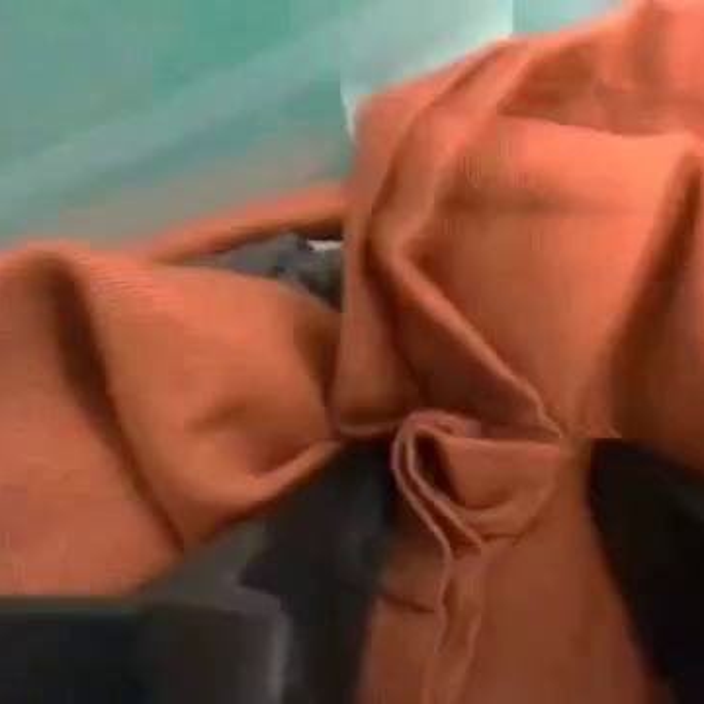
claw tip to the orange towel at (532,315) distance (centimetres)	3
